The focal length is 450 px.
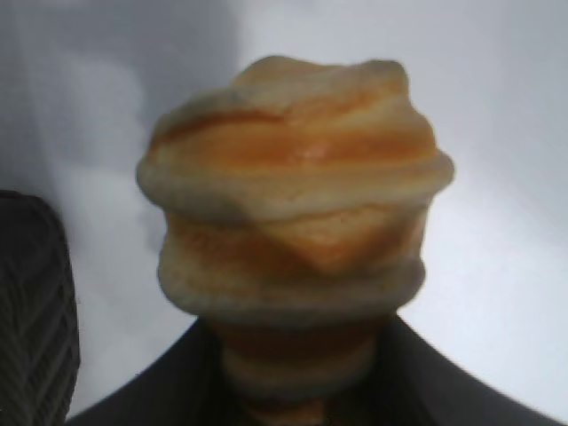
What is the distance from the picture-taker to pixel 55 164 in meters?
0.30

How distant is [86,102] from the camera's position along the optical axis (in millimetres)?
297

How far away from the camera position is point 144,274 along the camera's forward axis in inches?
12.19

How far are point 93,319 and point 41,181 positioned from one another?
0.10 meters

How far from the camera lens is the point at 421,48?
284 mm

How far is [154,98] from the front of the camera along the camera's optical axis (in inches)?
11.60

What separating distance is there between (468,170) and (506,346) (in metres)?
0.12

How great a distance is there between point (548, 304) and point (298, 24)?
0.799ft

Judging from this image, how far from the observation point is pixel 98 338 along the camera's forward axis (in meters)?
0.32

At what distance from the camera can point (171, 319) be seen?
12.33 inches

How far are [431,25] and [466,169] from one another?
0.302ft

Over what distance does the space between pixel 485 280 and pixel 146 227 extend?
225 millimetres

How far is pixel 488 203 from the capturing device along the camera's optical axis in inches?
11.39

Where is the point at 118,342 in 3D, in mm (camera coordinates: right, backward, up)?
(-116, -317, -96)

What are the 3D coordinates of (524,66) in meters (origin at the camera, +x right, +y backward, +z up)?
(0.147, -0.284, 0.085)

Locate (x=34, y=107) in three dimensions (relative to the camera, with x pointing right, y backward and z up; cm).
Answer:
(-16.4, -29.8, 6.2)

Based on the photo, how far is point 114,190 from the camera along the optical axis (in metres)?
0.30

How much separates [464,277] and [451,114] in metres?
0.10
